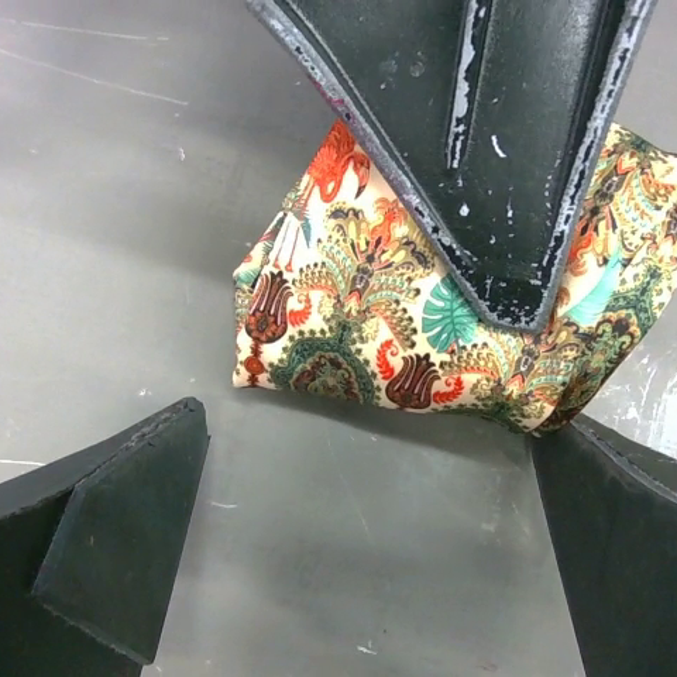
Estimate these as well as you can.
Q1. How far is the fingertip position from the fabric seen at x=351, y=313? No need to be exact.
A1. 4 centimeters

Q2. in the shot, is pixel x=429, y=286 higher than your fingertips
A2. yes

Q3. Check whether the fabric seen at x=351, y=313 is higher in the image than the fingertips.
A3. yes

